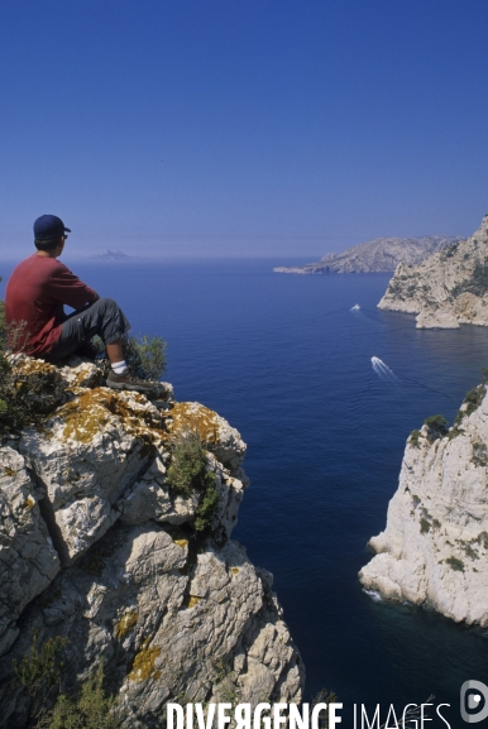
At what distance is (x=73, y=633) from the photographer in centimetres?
723

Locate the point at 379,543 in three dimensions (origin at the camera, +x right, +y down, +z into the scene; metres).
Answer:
(9.58, 12.68, 34.95)

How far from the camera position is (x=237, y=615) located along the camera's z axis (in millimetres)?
8803

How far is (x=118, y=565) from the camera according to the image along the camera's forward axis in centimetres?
774

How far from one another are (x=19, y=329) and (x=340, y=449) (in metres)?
44.9

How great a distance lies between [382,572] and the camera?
106ft

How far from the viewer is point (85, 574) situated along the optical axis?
7.47m

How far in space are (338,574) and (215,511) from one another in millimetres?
28100

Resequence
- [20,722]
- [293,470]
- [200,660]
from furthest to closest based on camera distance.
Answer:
[293,470]
[200,660]
[20,722]

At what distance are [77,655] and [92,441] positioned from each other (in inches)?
124

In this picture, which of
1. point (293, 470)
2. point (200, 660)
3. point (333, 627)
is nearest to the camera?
point (200, 660)

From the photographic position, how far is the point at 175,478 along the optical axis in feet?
26.6

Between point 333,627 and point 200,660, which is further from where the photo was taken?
point 333,627

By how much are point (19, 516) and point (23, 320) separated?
3.14 meters

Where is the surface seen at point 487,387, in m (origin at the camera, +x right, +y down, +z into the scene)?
(15.42, 1.46, 31.39)

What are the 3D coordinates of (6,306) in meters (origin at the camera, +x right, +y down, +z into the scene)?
(-3.85, -0.94, 8.01)

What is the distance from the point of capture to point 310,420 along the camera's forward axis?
5652cm

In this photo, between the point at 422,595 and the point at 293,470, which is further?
the point at 293,470

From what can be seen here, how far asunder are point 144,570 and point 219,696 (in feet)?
9.17

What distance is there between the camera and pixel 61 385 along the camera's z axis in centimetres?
783

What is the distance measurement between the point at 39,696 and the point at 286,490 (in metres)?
36.4

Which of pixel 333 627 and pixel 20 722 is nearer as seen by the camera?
pixel 20 722

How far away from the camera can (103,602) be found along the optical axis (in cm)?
751
